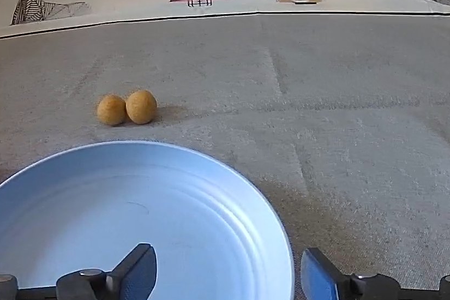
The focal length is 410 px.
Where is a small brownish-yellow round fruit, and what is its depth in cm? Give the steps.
Position in the image: (140, 104)
Opposite edges: (134, 92), (149, 122)
Size in the image = sqrt((149 - 134)^2 + (122 - 92)^2) = 34 px
Actual size: about 2.8 cm
Depth = focal length * actual size / size in the image = 410 * 2.8 / 34 = 33.8 cm
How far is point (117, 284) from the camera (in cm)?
10.0
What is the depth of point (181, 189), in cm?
26.1
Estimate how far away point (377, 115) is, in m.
0.336
